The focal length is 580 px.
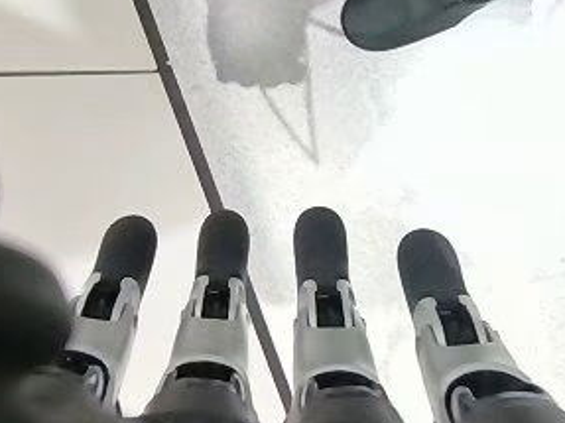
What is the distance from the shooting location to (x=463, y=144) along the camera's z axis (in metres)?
0.52

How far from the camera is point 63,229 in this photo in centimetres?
29.7

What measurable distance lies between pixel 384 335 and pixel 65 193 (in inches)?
14.11

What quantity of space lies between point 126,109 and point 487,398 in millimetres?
358

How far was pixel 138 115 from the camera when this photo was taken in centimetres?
41.7

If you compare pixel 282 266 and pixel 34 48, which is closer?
pixel 34 48

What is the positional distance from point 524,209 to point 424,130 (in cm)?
10.9

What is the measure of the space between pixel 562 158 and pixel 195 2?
0.34m

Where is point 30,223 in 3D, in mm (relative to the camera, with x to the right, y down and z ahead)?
(-123, 5, 272)

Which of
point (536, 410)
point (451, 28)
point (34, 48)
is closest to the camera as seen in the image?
point (536, 410)

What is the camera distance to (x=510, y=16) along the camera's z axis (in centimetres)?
50.1

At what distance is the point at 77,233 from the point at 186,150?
0.613 ft

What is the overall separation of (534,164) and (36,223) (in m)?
0.41

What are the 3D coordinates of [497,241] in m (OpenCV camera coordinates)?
(0.186, 0.026, 0.532)

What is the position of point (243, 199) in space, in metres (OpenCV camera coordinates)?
(-0.039, -0.012, 0.560)

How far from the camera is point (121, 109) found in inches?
15.53

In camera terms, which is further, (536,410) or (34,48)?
(34,48)

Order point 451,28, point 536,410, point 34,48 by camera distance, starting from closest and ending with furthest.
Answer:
1. point 536,410
2. point 34,48
3. point 451,28

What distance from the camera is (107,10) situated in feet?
1.36

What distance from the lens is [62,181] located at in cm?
30.7

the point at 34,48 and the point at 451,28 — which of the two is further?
the point at 451,28

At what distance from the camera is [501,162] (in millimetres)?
520

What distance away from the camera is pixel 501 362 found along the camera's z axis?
95 millimetres
